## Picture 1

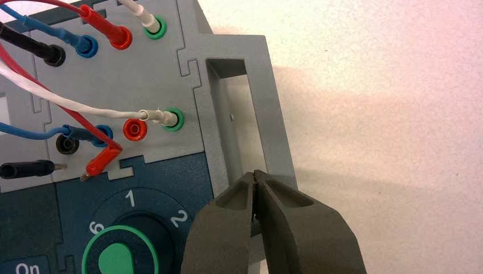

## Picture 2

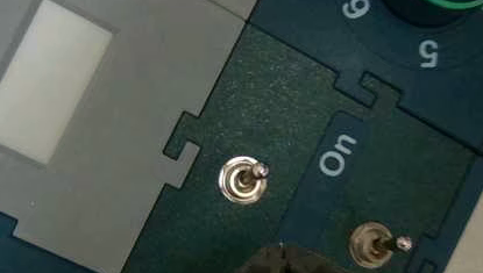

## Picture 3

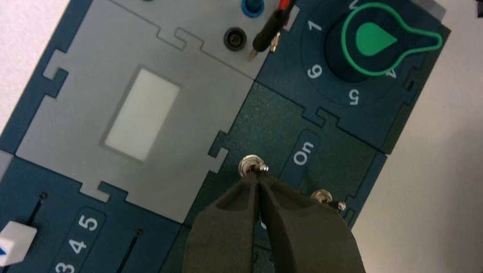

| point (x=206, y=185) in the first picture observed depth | 138 millimetres. |
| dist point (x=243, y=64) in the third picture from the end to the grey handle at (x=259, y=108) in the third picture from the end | 29 millimetres. |
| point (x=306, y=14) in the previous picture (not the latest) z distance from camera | 181 millimetres. |
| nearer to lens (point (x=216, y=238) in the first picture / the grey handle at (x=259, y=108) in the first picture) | Point (x=216, y=238) in the first picture. |
